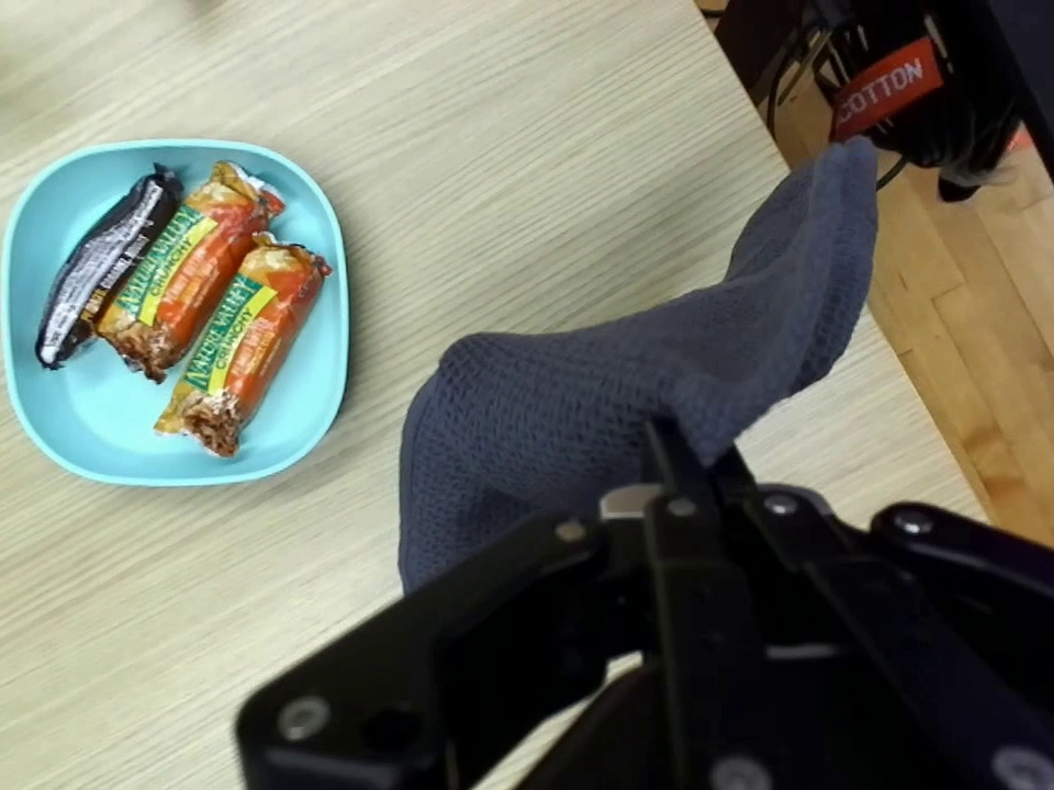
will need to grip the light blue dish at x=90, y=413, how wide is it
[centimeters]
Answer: 18.4 centimetres.
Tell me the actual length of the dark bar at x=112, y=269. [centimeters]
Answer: 12.3 centimetres.
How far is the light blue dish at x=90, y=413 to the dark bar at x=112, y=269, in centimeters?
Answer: 8.6 centimetres.
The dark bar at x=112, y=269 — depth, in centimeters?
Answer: 43.7 centimetres.
